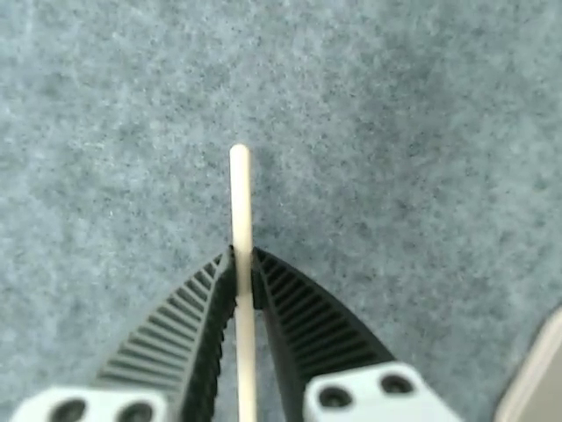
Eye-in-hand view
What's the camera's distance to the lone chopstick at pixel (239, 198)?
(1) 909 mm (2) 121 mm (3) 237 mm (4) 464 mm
(2) 121 mm
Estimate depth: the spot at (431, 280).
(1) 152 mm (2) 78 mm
(1) 152 mm
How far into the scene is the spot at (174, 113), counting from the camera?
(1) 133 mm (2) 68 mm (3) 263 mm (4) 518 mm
(1) 133 mm
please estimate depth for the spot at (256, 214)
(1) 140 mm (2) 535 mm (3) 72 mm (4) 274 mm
(1) 140 mm
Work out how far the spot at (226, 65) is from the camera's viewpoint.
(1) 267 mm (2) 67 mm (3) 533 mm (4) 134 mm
(4) 134 mm
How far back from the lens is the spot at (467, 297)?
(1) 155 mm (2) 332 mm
(1) 155 mm
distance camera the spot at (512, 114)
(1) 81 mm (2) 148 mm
(2) 148 mm
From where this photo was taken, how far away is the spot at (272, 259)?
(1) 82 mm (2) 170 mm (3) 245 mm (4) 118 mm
(4) 118 mm
